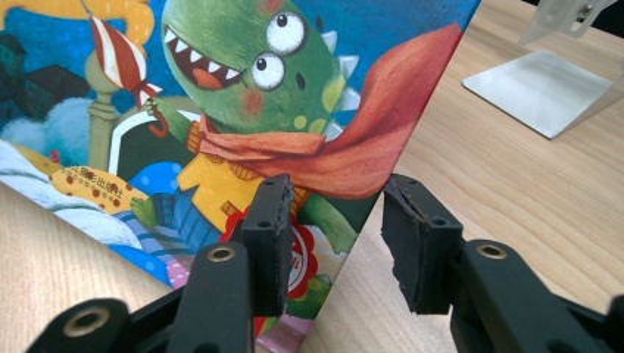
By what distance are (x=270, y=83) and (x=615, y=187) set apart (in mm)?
231

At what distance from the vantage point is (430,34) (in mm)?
82

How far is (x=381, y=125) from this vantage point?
0.09 metres

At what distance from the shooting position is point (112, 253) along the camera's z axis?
136mm

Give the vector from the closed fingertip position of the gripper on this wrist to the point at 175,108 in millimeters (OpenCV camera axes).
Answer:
(-58, -31, 3)

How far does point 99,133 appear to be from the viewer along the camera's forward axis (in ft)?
0.44

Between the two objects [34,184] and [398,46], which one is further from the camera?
[34,184]

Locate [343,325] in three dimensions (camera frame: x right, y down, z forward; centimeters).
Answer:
(1.3, 6.1, 13.1)

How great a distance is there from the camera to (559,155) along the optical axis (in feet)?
0.71

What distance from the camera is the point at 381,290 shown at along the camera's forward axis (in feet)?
0.47

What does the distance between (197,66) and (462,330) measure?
0.11 m

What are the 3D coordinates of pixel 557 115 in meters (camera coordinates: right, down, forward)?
(0.191, -0.047, 0.246)

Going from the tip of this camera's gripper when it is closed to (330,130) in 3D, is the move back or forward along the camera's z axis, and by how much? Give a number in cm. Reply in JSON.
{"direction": "back", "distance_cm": 1.9}

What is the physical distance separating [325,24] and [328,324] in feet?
0.37

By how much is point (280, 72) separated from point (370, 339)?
107 millimetres

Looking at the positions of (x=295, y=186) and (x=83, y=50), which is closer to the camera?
(x=295, y=186)

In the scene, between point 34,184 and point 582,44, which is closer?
point 34,184

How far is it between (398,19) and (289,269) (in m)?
0.07

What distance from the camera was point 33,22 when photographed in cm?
13.5

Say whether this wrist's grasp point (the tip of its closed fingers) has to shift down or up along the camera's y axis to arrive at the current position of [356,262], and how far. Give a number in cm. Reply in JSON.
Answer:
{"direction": "down", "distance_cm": 3.4}

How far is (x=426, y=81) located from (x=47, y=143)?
0.17 meters

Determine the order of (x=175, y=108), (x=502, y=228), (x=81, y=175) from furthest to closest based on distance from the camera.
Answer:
(x=502, y=228), (x=81, y=175), (x=175, y=108)

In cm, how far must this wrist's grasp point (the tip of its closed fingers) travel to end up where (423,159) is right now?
11.0

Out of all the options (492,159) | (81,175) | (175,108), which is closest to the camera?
(175,108)

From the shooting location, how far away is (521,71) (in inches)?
11.52

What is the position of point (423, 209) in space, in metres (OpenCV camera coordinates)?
(0.027, 0.008, 0.078)

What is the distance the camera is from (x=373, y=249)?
0.16 metres
